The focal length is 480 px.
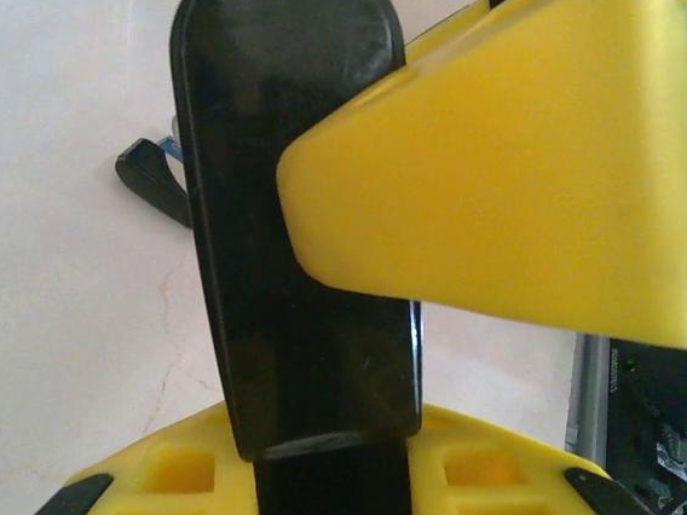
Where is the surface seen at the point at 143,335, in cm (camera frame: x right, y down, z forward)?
(-10.8, 4.2, 25.3)

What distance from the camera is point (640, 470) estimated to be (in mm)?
314

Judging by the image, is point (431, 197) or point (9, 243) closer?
point (431, 197)

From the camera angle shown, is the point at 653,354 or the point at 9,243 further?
the point at 653,354

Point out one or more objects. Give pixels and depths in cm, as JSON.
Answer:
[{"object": "stapler", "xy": [294, 196], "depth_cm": 5.1}]

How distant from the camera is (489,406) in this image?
0.310m

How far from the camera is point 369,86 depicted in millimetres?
55

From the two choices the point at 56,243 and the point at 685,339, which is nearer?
the point at 685,339

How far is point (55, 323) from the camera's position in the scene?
24.0 centimetres

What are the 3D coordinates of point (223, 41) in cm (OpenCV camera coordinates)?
(-1.4, -2.4, 5.3)

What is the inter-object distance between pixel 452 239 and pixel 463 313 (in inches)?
12.61

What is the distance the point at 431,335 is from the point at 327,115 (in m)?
0.289

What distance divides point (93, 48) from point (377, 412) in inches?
16.78

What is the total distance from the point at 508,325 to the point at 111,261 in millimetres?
279

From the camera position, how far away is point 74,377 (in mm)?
228

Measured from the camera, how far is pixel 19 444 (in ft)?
0.668

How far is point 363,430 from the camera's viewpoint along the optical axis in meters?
0.065

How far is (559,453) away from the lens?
0.227 ft
